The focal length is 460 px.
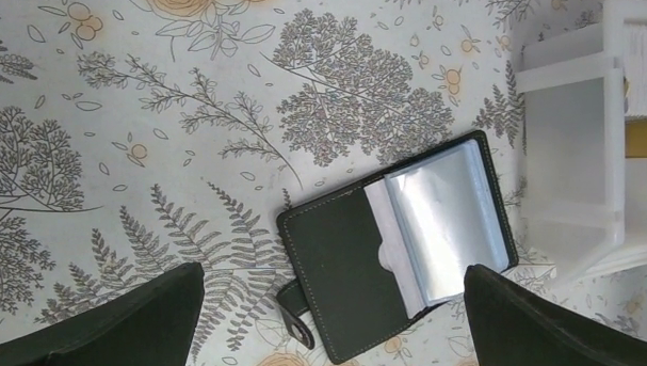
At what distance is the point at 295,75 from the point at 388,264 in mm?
129

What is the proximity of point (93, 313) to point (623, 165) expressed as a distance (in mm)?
279

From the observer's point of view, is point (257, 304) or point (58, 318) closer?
point (58, 318)

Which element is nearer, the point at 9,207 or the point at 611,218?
the point at 9,207

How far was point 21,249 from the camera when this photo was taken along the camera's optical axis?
22.8 cm

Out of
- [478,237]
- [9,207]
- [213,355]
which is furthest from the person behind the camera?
[478,237]

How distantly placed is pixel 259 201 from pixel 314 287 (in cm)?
6.2

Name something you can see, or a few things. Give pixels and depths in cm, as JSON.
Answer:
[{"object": "white tray", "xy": [569, 168], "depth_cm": 28.8}]

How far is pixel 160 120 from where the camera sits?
9.77 inches

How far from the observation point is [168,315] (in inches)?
4.74

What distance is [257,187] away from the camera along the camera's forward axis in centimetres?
26.7

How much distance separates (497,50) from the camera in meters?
0.322

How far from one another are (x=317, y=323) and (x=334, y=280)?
0.029 m

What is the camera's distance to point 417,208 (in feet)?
0.961

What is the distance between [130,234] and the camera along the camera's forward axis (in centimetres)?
24.4

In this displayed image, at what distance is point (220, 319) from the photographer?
26.2cm

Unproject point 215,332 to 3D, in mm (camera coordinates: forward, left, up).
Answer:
(261, 62, -86)

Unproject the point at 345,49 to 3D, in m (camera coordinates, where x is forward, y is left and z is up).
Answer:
(0.283, -0.014, 0.080)
